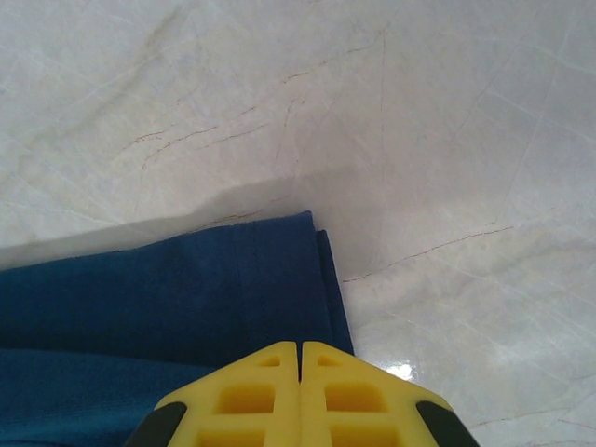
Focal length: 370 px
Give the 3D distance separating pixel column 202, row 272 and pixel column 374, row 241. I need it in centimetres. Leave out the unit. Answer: 6.2
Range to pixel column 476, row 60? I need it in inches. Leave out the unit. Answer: 4.6
